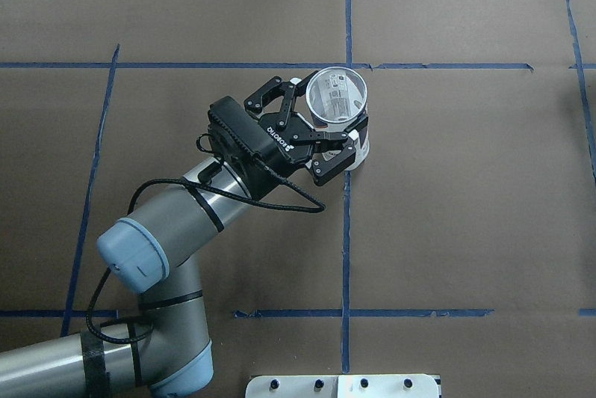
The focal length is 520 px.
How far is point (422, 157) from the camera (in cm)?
83.9
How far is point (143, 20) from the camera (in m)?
0.928
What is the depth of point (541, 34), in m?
0.927
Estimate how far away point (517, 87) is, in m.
0.888
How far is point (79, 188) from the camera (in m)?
0.817
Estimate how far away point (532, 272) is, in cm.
78.1
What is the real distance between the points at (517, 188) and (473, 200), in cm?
7.4
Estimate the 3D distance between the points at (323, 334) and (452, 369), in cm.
18.9
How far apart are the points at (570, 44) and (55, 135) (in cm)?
88.0
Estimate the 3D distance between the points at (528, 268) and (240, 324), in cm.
43.2
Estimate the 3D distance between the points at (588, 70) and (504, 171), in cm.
24.1
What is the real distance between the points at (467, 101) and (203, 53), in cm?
46.0
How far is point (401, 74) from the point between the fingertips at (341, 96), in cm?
24.7
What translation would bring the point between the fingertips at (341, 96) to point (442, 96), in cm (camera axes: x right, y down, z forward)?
16.3, -1.3, 21.1
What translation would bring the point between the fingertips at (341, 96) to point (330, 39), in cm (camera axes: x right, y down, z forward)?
-2.8, -11.5, 24.3
